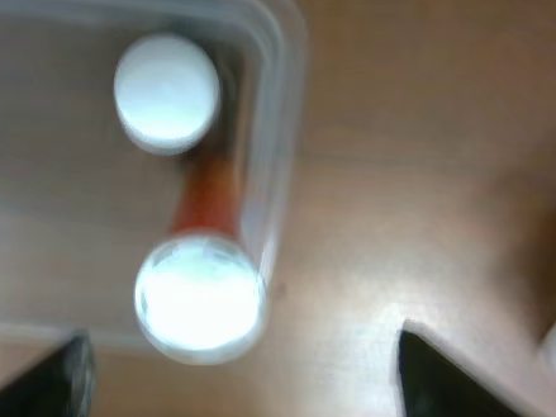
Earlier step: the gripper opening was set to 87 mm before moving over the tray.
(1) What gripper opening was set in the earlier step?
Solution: 87 mm
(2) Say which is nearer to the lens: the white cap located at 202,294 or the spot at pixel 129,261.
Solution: The white cap located at 202,294.
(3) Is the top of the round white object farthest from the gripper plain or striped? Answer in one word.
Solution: Plain
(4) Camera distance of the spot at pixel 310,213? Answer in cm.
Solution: 26 cm.
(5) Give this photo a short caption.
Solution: White-topped objects in a clear tray
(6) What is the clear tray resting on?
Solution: The clear tray is resting on a brown surface.
